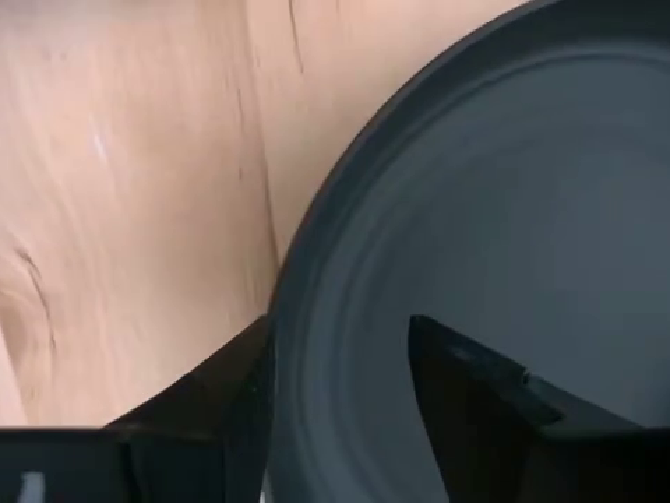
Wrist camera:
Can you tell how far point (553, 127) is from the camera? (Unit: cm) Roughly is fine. Close to 16 cm.
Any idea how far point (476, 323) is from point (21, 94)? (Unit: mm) About 168 mm, straight-line.
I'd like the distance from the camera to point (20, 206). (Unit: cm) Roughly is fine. Approximately 14 cm.
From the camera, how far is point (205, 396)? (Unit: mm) Estimated at 64 mm.
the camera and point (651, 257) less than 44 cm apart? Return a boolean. true
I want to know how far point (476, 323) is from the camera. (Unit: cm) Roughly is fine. About 17 cm from the camera.
